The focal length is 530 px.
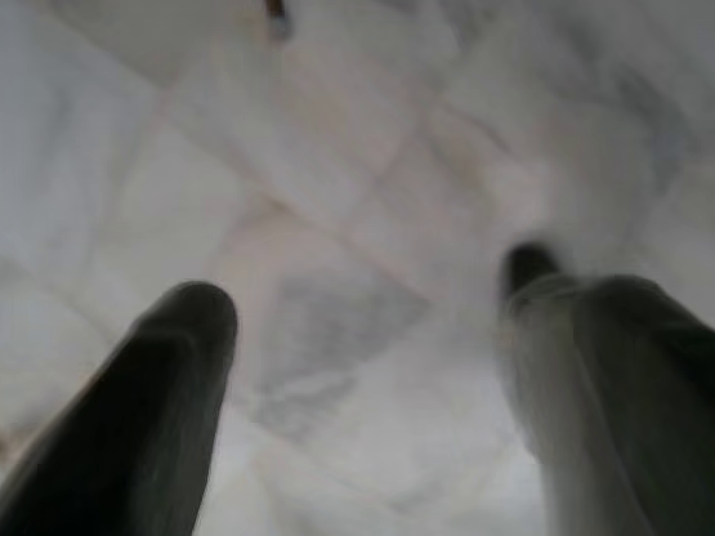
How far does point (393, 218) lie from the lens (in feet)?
1.910

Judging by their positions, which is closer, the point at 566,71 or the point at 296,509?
the point at 566,71

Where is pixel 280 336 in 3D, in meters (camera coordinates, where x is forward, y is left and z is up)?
(0.604, 0.090, -0.080)

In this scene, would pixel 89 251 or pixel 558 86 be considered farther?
pixel 89 251

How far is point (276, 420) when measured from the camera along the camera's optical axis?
0.612 metres

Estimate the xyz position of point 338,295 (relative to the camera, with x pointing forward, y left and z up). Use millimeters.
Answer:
(595, 22, -32)

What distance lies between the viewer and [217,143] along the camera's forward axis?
1.938 ft

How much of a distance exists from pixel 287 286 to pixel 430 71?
0.940 ft

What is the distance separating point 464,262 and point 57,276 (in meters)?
0.481

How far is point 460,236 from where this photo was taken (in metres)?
0.579

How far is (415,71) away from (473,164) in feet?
0.390

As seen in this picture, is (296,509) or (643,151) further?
(296,509)

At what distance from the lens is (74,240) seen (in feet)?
2.027

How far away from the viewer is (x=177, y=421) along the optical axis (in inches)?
2.69

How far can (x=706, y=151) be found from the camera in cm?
54.8

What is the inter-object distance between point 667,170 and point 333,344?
41.8cm

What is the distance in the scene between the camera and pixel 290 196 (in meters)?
0.589

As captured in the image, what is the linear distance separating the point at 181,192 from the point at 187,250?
0.219 feet

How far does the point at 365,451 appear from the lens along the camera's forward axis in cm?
60.6

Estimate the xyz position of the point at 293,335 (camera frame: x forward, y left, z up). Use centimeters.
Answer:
(60.3, 7.5, -7.9)

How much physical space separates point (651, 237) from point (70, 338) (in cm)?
68.6
